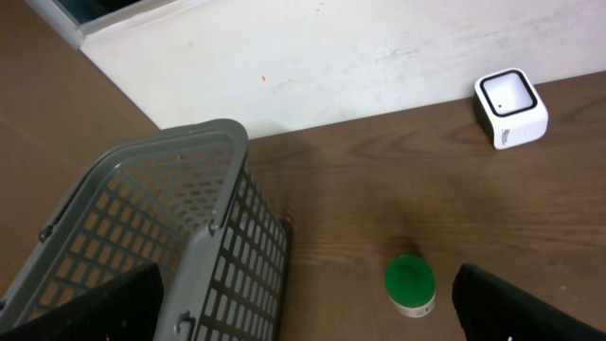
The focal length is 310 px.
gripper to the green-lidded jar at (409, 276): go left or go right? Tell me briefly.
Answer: Confirmed: right.
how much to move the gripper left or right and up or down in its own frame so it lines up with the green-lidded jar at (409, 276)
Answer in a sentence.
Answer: You'd move 5.6 inches right and 9.4 inches down.
